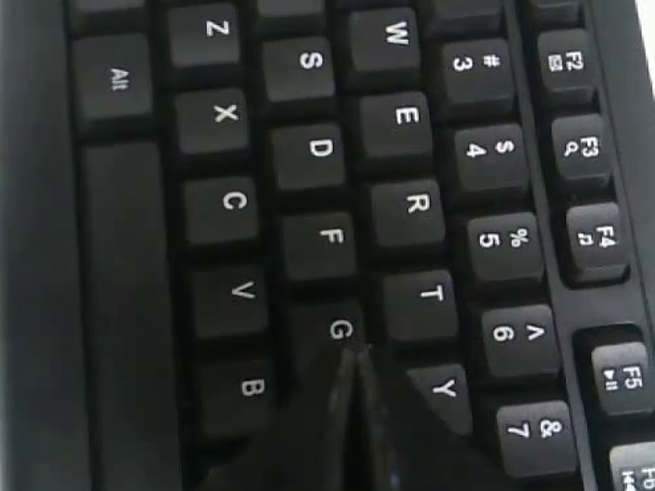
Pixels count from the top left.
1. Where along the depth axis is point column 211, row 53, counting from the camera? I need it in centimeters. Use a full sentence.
The distance between the lens and point column 211, row 53 is 14.0 cm.
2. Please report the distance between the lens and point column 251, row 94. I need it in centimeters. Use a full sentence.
In camera coordinates, point column 251, row 94 has a depth of 14.0 cm.
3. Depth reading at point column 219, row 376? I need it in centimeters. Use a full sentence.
The range from the camera to point column 219, row 376 is 13.0 cm.
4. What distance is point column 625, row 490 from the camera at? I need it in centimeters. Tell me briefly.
The scene depth at point column 625, row 490 is 12.6 cm.
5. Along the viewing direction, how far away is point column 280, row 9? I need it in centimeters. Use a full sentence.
Looking through the camera, point column 280, row 9 is about 14.2 cm away.
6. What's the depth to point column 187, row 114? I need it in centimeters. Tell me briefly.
The depth of point column 187, row 114 is 13.8 cm.
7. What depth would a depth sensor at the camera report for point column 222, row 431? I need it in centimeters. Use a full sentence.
The range from the camera to point column 222, row 431 is 12.8 cm.
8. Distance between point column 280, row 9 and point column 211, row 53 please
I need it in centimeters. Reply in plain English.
Straight-line distance, point column 280, row 9 to point column 211, row 53: 1.8 cm.
